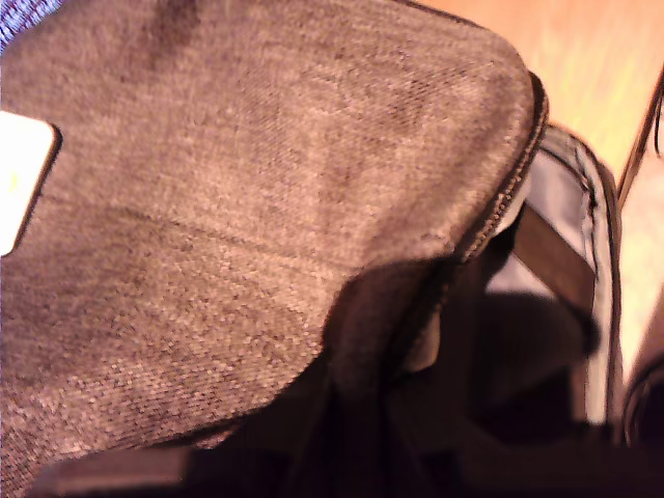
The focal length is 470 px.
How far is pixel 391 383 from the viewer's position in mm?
104

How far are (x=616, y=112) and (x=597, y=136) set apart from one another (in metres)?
0.023

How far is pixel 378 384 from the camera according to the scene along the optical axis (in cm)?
10.5

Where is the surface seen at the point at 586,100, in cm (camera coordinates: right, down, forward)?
(18.3, -11.5, 34.9)

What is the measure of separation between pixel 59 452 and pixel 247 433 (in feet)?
0.322

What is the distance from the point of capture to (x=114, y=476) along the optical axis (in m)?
0.055

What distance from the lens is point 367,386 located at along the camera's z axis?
104mm

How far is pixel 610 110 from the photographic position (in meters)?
0.341

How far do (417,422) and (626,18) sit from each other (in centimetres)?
39.8

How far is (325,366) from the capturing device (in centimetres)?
11.4

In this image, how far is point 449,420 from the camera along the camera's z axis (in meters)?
0.088

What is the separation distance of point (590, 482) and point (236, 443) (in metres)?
0.053

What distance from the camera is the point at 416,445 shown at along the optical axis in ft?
0.267

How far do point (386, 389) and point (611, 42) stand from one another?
0.373 metres

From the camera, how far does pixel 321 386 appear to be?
0.103 meters

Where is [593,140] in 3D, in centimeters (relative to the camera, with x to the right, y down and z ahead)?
(18.2, -8.1, 33.6)

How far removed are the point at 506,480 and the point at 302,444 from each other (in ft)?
0.131

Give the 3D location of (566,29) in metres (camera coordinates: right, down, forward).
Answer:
(0.180, -0.178, 0.373)
